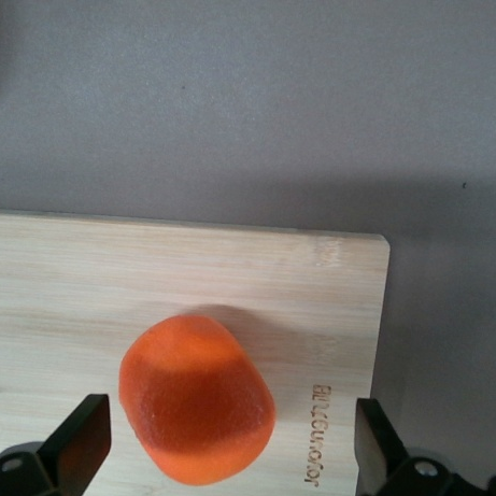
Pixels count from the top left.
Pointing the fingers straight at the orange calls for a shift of 1.5 cm to the left and 0.5 cm up.
